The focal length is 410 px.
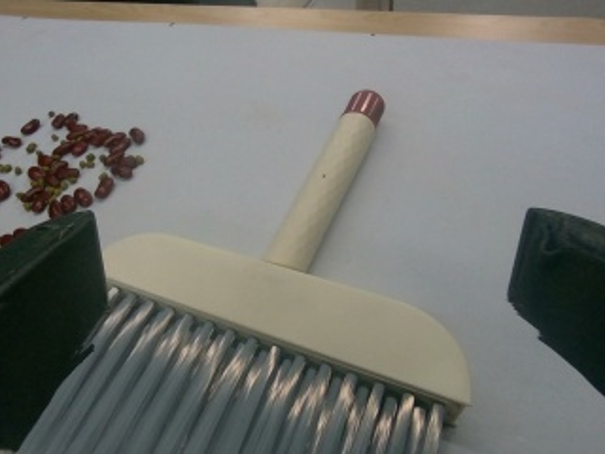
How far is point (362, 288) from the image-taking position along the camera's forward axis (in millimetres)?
185

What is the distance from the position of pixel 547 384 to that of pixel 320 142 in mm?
171

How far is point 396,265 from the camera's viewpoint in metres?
0.192

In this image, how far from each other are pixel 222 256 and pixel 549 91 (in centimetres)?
24.5

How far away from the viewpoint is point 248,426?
0.143 meters

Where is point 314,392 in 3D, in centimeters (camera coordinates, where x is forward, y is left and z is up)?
(14.8, -0.4, -5.9)

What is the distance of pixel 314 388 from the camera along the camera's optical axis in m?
0.148

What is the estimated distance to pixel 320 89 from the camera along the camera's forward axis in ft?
0.991

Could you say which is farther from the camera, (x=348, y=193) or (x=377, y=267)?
(x=348, y=193)

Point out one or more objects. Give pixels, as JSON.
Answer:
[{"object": "brush", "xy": [284, 313]}]

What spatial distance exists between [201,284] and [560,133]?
224mm

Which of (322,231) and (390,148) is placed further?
(390,148)

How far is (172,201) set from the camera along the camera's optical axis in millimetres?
230

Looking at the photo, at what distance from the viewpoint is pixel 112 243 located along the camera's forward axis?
0.690 ft

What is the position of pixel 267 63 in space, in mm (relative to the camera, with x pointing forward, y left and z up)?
(335, 29, 134)

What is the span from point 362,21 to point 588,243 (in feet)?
1.312

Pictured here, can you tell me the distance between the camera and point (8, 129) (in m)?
0.293

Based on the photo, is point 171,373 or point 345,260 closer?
point 171,373
